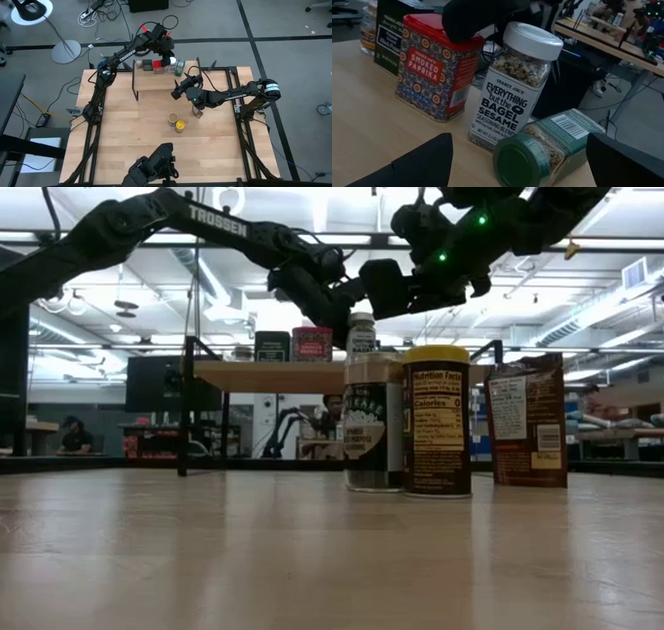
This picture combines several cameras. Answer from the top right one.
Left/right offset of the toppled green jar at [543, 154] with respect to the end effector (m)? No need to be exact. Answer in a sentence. In the left-right direction, the toppled green jar at [543, 154] is displaced from the claw by 0.02 m right.
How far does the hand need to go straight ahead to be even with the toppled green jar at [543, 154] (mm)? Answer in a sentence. The axial distance from the jaws to the toppled green jar at [543, 154] is 53 mm.
